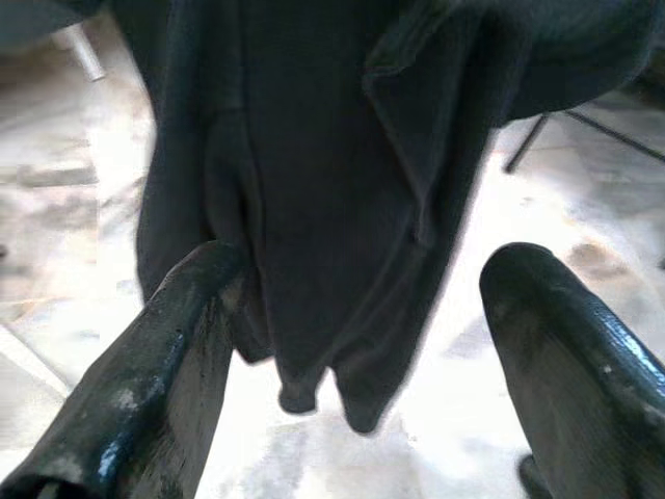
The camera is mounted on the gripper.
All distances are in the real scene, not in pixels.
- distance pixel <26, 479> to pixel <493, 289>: 8.9 centimeters.
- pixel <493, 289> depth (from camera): 9.6 centimeters.
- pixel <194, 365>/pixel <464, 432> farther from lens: Pixel <464, 432>.
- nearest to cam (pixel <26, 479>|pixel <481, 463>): Pixel <26, 479>.
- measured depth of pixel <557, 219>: 96.0 centimeters.
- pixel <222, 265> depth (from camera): 8.4 centimeters.
